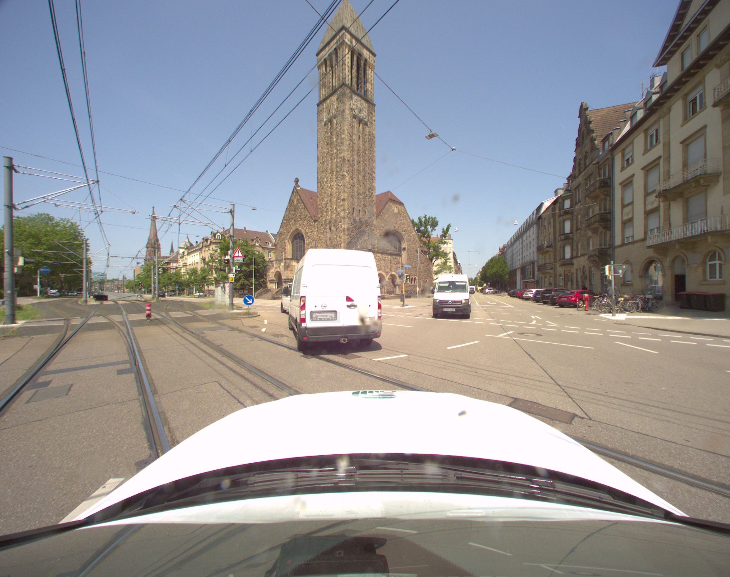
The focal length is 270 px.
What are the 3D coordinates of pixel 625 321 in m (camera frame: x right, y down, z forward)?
(12.92, 1.75, 13.84)

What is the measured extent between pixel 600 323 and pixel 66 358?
1959 cm

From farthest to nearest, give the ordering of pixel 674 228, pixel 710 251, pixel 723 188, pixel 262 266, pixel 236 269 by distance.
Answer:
pixel 262 266 → pixel 236 269 → pixel 674 228 → pixel 710 251 → pixel 723 188

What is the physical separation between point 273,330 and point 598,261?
118 feet

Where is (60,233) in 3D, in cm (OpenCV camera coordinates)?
(-7742, -1309, 6834)

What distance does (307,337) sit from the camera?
6.09 meters

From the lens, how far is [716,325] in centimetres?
1132

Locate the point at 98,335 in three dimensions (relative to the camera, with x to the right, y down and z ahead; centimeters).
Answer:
(-946, 168, 952)

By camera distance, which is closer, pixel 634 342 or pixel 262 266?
pixel 634 342

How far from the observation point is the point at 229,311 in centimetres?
1908

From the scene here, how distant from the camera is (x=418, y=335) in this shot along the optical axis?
9.06 meters

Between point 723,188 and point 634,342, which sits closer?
point 634,342

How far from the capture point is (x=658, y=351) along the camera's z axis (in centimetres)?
678

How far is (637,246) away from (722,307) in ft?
32.5

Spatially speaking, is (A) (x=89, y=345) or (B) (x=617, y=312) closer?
(A) (x=89, y=345)

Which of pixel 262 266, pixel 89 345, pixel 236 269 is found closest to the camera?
pixel 89 345

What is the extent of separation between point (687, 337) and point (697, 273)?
46.0 ft

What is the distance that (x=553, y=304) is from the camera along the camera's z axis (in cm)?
2690

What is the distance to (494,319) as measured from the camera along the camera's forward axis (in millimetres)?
13737

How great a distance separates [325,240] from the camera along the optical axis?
44454 millimetres

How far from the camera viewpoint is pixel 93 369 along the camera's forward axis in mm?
5348

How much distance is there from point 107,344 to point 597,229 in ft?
135

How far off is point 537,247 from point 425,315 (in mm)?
54696
